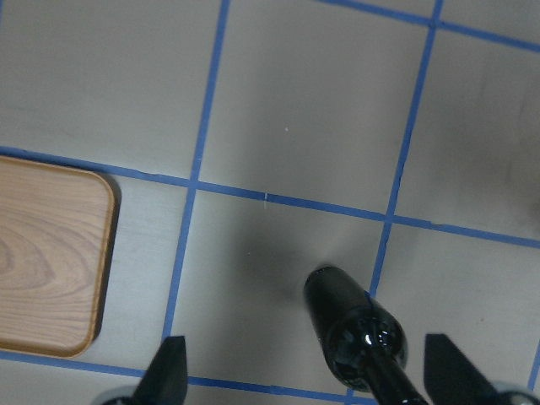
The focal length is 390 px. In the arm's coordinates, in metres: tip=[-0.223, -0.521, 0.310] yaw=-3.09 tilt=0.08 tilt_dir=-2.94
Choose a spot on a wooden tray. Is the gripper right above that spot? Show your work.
Wooden tray: pixel (59, 210)
Spot straight below the gripper: (263, 227)
Offset right in the picture ≈ -0.235 m
Offset up in the picture ≈ 0.024 m
Picture right, in the arm's axes = (cos(yaw), sin(yaw)) = (cos(-3.09), sin(-3.09)) = (-0.999, -0.052)
Picture up, in the arm's axes = (-sin(yaw), cos(yaw)) = (0.052, -0.999)
Move = offset right × picture right + offset up × picture up = -0.235 × (-0.999, -0.052) + 0.024 × (0.052, -0.999) = (0.236, -0.012) m
Goal = tip + move = (-0.223, -0.521) + (0.236, -0.012) = (0.013, -0.533) m
Length of the move = √(0.236² + (-0.012)²) = 0.236 m
Lined up (within 0.02 m)? 0.236 ≥ 0.02, so no
